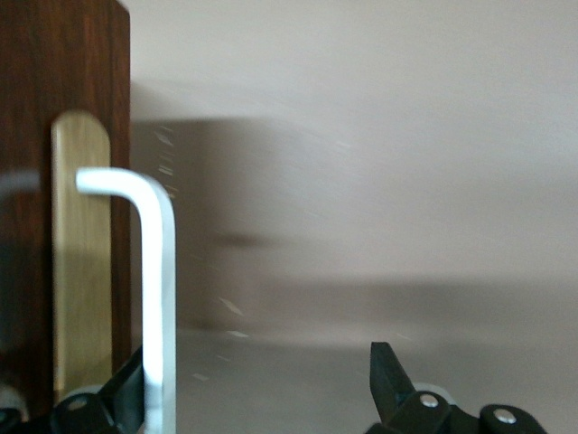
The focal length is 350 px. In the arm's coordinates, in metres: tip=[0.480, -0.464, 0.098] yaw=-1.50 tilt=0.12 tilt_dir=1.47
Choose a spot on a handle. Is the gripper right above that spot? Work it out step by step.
Handle: at (147, 194)
Spot straight below the gripper: (294, 292)
Error right in the picture ≈ -0.036 m
Error up in the picture ≈ 0.075 m
Picture right, in the arm's axes = (cos(yaw), sin(yaw)) = (cos(-1.50), sin(-1.50)) = (0.071, -0.997)
Picture up, in the arm's axes = (-sin(yaw), cos(yaw)) = (0.997, 0.071)
Move = error right × picture right + error up × picture up = -0.036 × (0.071, -0.997) + 0.075 × (0.997, 0.071) = (0.072, 0.041) m
Goal = tip + move = (0.480, -0.464) + (0.072, 0.041) = (0.552, -0.423) m
Distance to move = √(0.072² + 0.041²) = 0.083 m
Lined up (within 0.02 m)? 0.083 ≥ 0.02, so no
